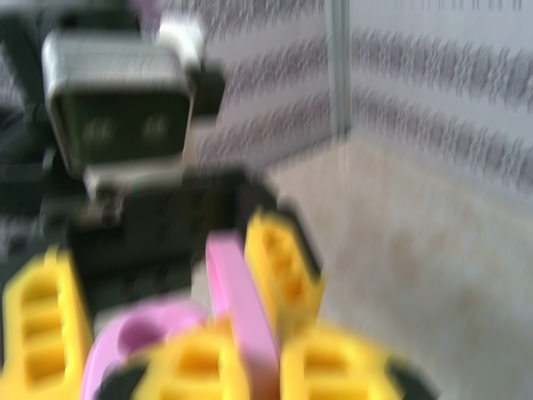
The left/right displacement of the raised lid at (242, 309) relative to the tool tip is 0.2 in to the left.
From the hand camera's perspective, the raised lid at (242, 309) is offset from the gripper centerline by 0.8 in up.
